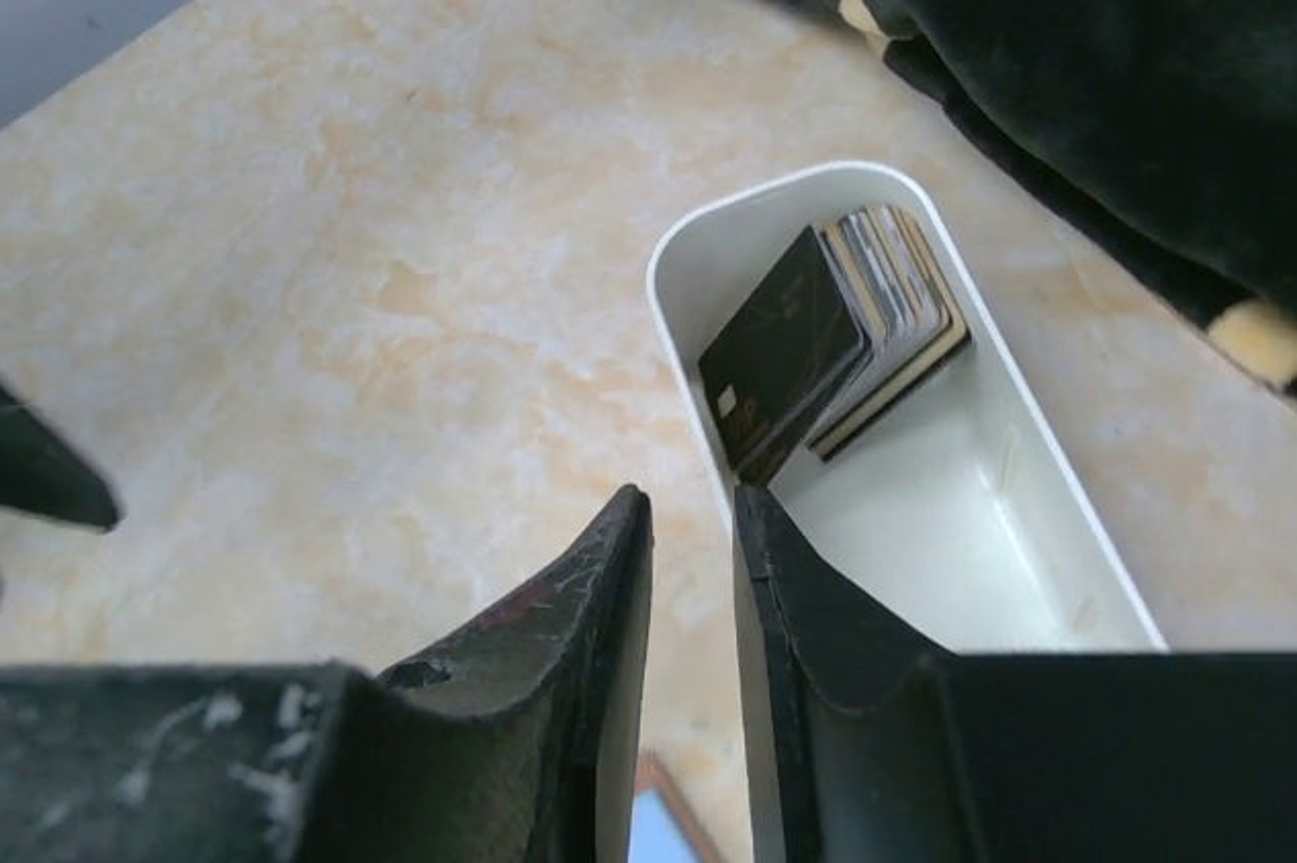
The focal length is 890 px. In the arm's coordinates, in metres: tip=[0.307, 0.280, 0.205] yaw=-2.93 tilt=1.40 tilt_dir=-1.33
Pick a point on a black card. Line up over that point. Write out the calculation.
Black card: pixel (786, 352)
Spot straight below the gripper: (795, 704)
Offset right in the picture: about 0.006 m
Offset up in the picture: about 0.111 m
Picture right, in the arm's axes = (cos(yaw), sin(yaw)) = (cos(-2.93), sin(-2.93)) = (-0.978, -0.210)
Picture up, in the arm's axes = (-sin(yaw), cos(yaw)) = (0.210, -0.978)
Move = offset right * picture right + offset up * picture up = 0.006 * (-0.978, -0.210) + 0.111 * (0.210, -0.978) = (0.017, -0.110) m
New position = tip + move = (0.307, 0.280) + (0.017, -0.110) = (0.324, 0.170) m
Length of the move = sqrt(0.017^2 + (-0.110)^2) = 0.111 m
Lined up before the move (within 0.02 m)? 0.111 >= 0.02, so no
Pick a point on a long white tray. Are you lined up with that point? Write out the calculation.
Long white tray: pixel (944, 510)
Spot straight below the gripper: (795, 704)
Offset right in the picture: about 0.059 m
Offset up in the picture: about 0.067 m
Picture right, in the arm's axes = (cos(yaw), sin(yaw)) = (cos(-2.93), sin(-2.93)) = (-0.978, -0.210)
Picture up, in the arm's axes = (-sin(yaw), cos(yaw)) = (0.210, -0.978)
Move = offset right * picture right + offset up * picture up = 0.059 * (-0.978, -0.210) + 0.067 * (0.210, -0.978) = (-0.044, -0.078) m
New position = tip + move = (0.307, 0.280) + (-0.044, -0.078) = (0.263, 0.202) m
Length of the move = sqrt((-0.044)^2 + (-0.078)^2) = 0.090 m
Lined up (within 0.02 m)? 0.090 >= 0.02, so no
